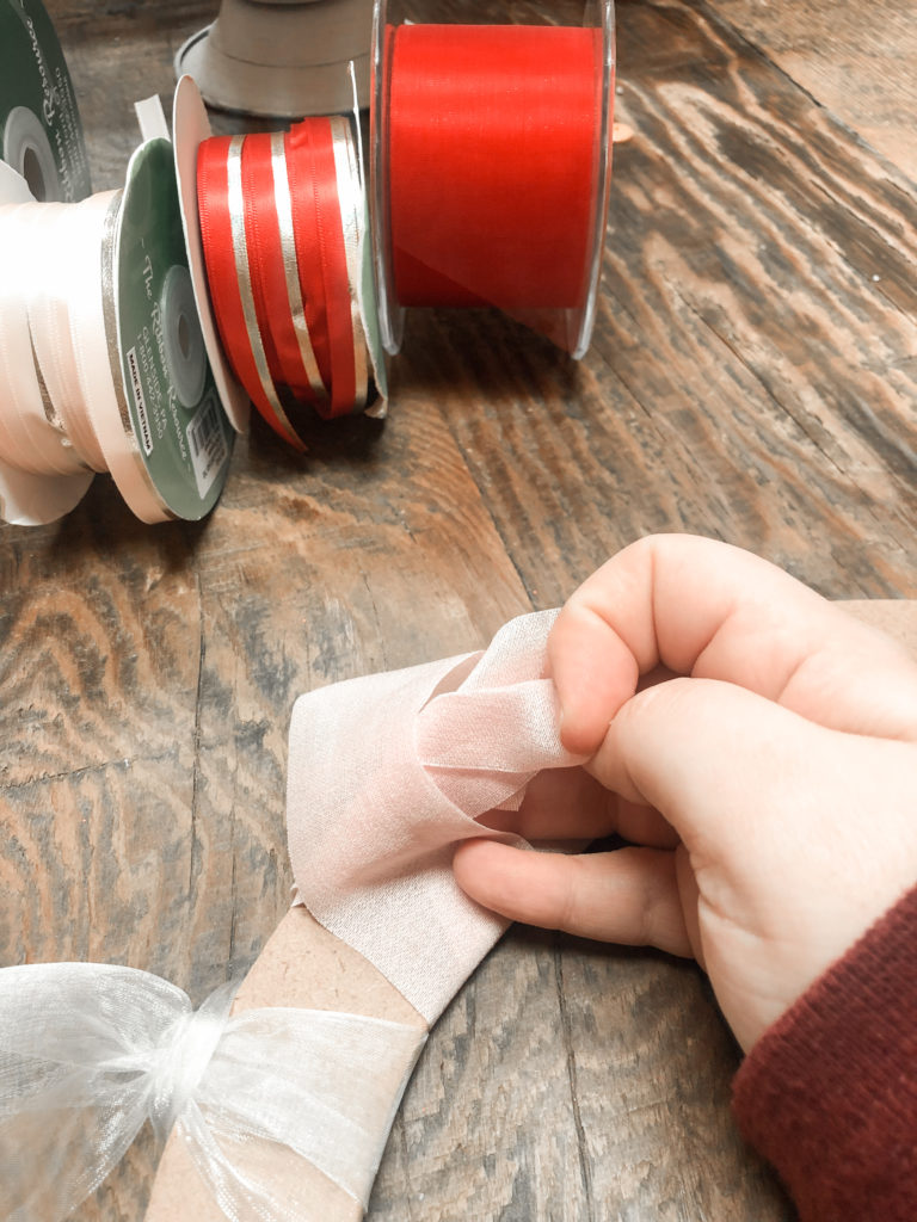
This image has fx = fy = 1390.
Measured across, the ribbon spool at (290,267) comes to 0.033 m.
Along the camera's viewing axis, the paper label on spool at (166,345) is 0.291 m out.
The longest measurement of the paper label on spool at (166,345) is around 0.077 m.
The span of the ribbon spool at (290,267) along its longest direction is 0.067 m.
